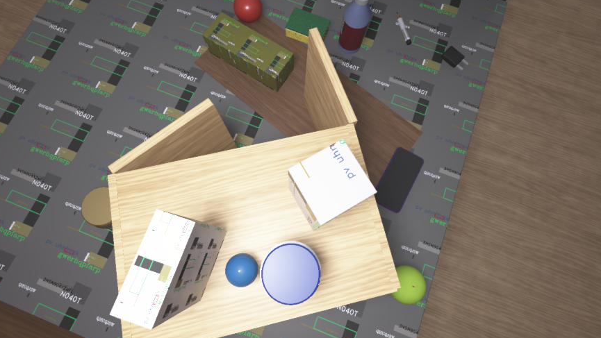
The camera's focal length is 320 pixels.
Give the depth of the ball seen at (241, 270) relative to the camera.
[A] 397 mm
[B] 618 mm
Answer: A
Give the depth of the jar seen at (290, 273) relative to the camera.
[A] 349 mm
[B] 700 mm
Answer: A
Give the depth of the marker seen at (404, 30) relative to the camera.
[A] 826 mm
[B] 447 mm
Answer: A
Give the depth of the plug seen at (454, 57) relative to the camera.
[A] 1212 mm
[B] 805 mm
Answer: B
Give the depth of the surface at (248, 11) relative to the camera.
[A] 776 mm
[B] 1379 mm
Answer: A
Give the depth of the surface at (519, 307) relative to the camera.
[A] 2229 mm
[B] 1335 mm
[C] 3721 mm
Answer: B
